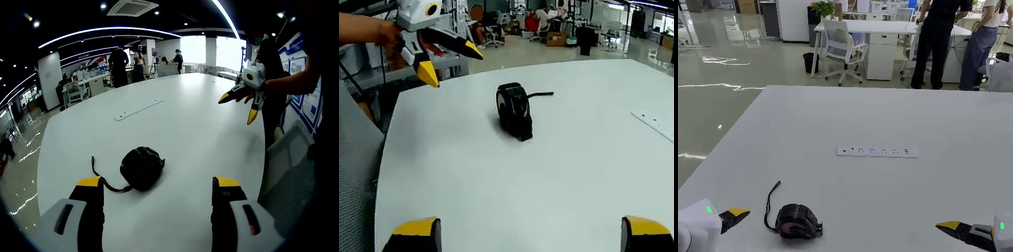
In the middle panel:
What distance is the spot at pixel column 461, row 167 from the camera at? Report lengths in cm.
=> Somewhere near 31.2 cm.
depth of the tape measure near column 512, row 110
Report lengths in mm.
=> The depth is 350 mm.
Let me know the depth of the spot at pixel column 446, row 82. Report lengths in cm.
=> Close to 64.9 cm.
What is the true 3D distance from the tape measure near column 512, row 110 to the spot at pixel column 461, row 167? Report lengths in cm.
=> The distance is about 13.3 cm.
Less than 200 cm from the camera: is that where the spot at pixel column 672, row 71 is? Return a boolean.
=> false
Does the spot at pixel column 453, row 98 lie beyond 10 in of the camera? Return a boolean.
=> true
